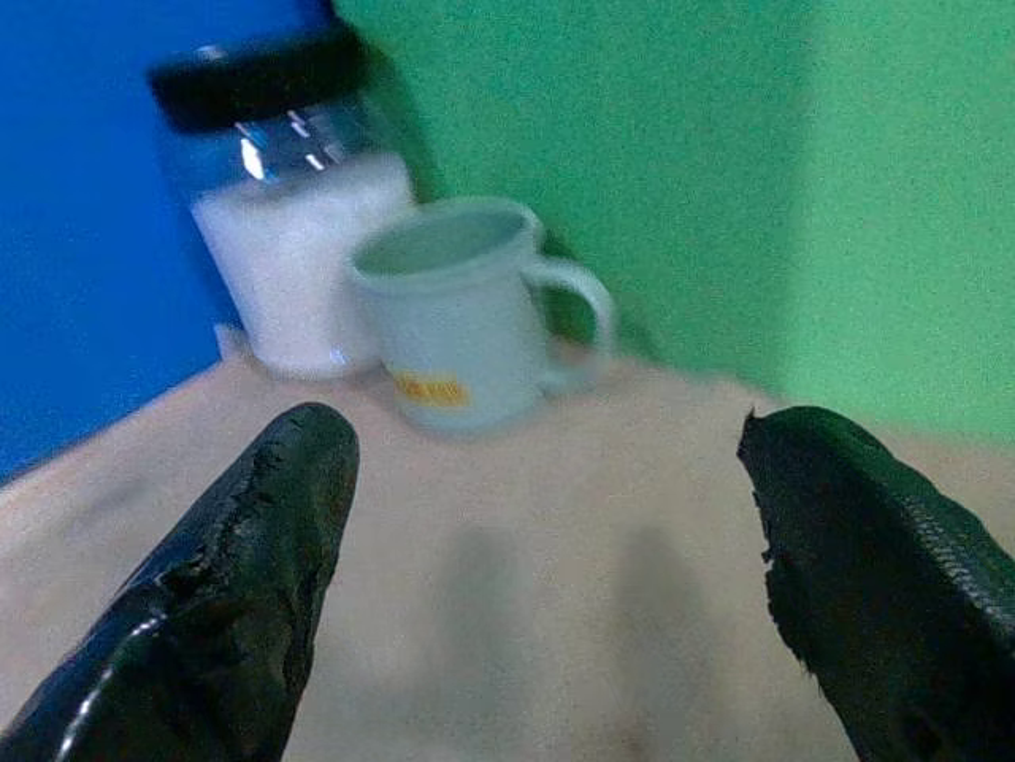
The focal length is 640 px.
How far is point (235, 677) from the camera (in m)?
0.064
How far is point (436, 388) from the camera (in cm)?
27.7
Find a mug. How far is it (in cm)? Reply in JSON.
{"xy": [449, 281], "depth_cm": 24.7}
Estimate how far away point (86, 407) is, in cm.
34.1
